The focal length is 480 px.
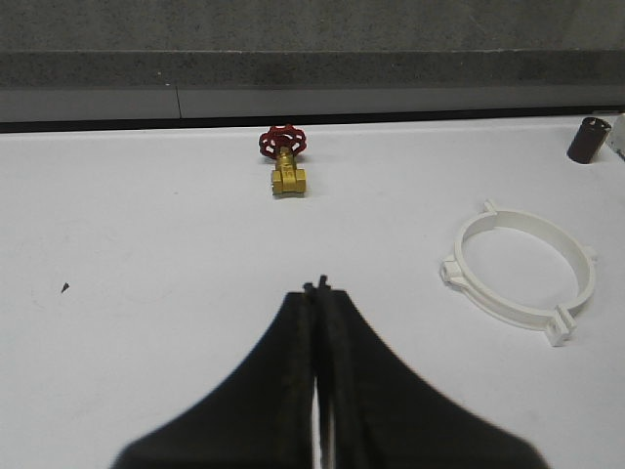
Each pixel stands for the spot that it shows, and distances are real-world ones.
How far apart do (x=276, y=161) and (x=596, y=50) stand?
410mm

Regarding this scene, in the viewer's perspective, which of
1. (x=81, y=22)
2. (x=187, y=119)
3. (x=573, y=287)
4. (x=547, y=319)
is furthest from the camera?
(x=187, y=119)

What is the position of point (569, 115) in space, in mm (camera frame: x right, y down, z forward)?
(346, -131, 651)

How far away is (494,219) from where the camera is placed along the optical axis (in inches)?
18.75

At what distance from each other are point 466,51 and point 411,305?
317 mm

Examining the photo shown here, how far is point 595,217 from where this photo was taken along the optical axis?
503 mm

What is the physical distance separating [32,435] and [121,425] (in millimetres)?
56

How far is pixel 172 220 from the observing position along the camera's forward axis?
466 millimetres

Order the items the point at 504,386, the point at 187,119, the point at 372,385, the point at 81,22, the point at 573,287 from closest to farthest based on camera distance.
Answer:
the point at 372,385 < the point at 504,386 < the point at 573,287 < the point at 81,22 < the point at 187,119

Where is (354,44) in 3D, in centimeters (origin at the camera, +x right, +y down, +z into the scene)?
(4.7, -18.9, 53.9)

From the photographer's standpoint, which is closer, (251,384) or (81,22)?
(251,384)

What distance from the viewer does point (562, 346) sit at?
0.385 meters

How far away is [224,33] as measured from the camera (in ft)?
1.672

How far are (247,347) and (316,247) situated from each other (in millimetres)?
120

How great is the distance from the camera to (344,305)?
0.374 ft

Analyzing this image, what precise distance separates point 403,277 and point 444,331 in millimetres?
61

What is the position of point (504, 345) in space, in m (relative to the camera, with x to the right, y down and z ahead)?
(0.152, 0.105, 0.384)

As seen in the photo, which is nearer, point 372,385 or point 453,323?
point 372,385

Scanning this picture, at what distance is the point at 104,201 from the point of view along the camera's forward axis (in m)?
0.478

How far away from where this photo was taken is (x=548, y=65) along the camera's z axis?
22.98 inches

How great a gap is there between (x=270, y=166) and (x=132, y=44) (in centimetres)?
19.0

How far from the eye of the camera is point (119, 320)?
1.249ft
